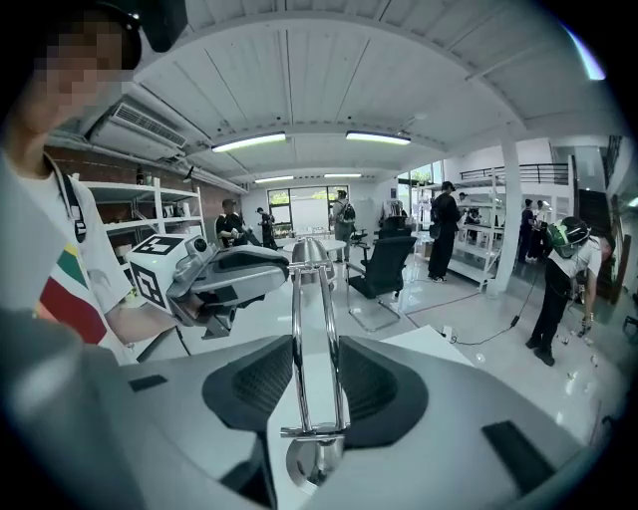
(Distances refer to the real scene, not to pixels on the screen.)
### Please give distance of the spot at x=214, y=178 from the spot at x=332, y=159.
3.22 metres

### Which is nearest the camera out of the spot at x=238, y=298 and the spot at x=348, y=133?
the spot at x=238, y=298

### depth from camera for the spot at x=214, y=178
3.05 metres

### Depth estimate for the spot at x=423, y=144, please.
2.28 metres

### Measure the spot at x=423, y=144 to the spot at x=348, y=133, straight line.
1.80 metres

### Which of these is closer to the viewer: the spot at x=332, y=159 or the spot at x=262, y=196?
the spot at x=332, y=159

